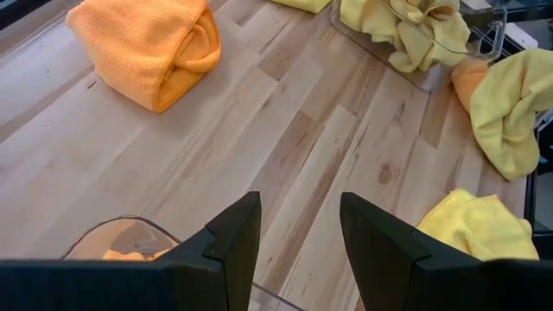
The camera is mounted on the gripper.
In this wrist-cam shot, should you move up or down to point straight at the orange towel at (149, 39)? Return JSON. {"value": "up"}
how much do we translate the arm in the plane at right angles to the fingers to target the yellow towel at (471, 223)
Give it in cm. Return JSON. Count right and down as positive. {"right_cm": 23.6, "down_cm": 14.5}
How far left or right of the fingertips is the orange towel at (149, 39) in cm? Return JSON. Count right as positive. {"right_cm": -15.3}
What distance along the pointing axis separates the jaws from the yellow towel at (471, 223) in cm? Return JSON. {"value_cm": 21.0}
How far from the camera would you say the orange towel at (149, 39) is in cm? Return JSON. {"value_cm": 30.4}
